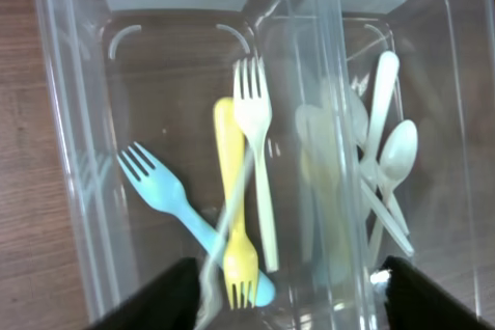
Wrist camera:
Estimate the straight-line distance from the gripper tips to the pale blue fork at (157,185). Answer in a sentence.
Measured at the fingertips, my distance to the pale blue fork at (157,185) is 6.4 inches.
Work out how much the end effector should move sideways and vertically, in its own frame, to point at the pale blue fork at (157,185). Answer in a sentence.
Aligning the claw with the pale blue fork at (157,185) in the gripper's own frame takes 3.7 inches to the left and 1.9 inches down.
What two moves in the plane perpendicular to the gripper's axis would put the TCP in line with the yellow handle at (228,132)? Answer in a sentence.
In the gripper's frame, pointing the fingers straight at the yellow handle at (228,132) calls for a shift of 1.9 inches to the left and 0.9 inches down.
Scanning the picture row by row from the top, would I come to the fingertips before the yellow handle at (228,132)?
No.
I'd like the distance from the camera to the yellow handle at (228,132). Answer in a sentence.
The camera sees the yellow handle at (228,132) at a depth of 9.9 inches.
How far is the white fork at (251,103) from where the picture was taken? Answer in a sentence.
From where the picture was taken, the white fork at (251,103) is about 10.1 inches away.
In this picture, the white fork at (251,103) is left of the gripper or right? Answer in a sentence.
Horizontally, the white fork at (251,103) is offset from the gripper to the left.
